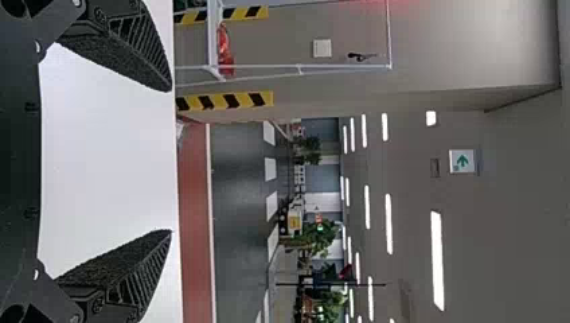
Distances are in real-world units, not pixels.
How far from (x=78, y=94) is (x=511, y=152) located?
9.524ft

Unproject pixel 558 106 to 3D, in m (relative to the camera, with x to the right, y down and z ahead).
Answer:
(1.796, -0.350, 1.895)

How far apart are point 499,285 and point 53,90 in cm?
337.3

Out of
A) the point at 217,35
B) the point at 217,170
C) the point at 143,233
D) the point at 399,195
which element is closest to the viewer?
the point at 143,233

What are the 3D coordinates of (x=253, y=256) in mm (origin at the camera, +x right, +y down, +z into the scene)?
(-550, 1666, 5046)

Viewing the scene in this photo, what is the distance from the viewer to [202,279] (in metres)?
2.726

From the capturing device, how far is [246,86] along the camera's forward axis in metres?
2.067

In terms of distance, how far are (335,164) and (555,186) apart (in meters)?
9.132

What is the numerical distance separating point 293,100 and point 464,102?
139.3cm

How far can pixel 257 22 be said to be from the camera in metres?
2.086

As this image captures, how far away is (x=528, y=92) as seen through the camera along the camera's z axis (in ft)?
6.553

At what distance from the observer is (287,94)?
6.744ft

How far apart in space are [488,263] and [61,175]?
3.399m

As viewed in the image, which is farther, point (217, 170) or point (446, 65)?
point (217, 170)

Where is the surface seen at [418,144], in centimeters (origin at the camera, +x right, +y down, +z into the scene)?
(202.4, -23.7, 439.7)

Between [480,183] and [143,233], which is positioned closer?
[143,233]

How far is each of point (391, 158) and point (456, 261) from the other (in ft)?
9.149

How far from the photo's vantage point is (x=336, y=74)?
2016 millimetres

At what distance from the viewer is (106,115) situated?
36.5cm

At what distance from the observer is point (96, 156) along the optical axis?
1.132 feet

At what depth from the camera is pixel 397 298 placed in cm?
581.7

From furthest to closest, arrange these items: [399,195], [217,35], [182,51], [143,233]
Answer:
[399,195]
[182,51]
[217,35]
[143,233]

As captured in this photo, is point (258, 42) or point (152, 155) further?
point (258, 42)
